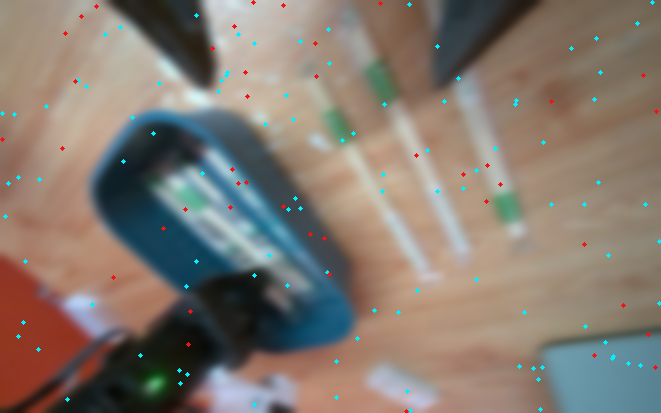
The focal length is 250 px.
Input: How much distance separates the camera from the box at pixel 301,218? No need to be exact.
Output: 22 centimetres from the camera.
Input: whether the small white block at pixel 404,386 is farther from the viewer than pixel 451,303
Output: yes
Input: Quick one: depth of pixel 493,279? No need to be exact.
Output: 25 centimetres from the camera.
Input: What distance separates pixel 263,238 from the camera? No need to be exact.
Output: The camera is 28 centimetres from pixel 263,238.
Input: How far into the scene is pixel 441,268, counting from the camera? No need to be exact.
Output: I'd estimate 26 centimetres.
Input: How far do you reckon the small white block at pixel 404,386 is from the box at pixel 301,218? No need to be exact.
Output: I'd say 30 centimetres.
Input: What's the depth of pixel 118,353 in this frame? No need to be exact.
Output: About 16 centimetres from the camera.
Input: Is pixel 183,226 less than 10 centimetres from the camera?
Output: no
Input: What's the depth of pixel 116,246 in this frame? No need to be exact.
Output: It's roughly 36 centimetres from the lens.
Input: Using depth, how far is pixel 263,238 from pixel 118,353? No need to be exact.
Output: Estimated: 15 centimetres.
